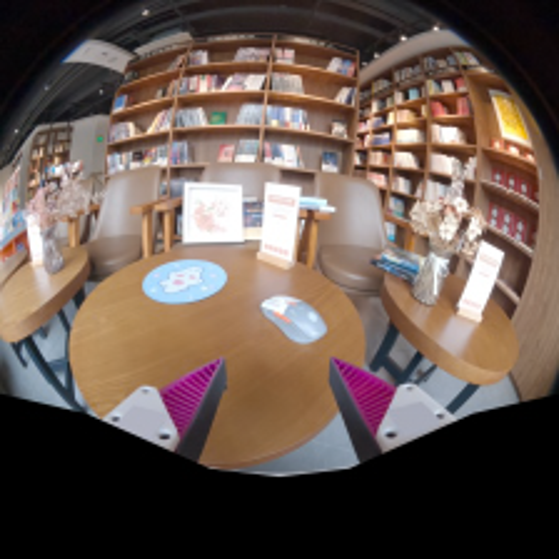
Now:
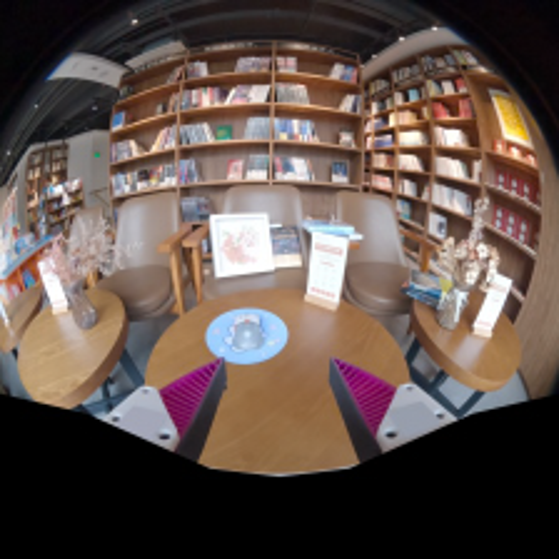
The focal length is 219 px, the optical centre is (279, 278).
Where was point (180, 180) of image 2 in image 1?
[171, 161]
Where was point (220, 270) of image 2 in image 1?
[188, 236]
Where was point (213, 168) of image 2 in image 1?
[205, 152]
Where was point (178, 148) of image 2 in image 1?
[172, 130]
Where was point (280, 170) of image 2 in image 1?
[269, 156]
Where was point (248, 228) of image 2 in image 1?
[221, 198]
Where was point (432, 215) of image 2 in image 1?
hidden
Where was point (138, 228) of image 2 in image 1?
[121, 198]
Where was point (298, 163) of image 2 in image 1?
[287, 150]
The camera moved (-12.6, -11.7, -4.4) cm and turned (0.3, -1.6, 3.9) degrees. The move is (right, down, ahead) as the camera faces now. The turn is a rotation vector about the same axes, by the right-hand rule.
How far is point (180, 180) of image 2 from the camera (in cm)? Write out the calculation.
Same point in image 1: (171, 161)
Lens distortion: too large to triangulate
Depth by eye ~ 175.2 cm
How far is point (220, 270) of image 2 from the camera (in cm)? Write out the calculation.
Same point in image 1: (188, 236)
Lens distortion: too large to triangulate
Depth by eye ~ 96.5 cm
